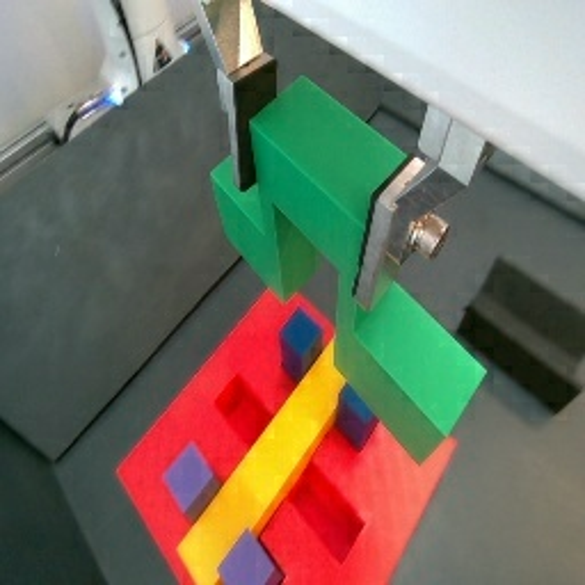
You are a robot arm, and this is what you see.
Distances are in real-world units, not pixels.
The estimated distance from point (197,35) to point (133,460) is 76.6 cm.
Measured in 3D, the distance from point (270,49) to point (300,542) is 48.0 cm.
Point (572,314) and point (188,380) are 45.1 cm apart.
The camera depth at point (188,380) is 44.1 cm.
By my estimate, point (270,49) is 51.9 cm from the camera.
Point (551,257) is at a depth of 47.7 cm.
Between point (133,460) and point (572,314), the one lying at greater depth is point (572,314).
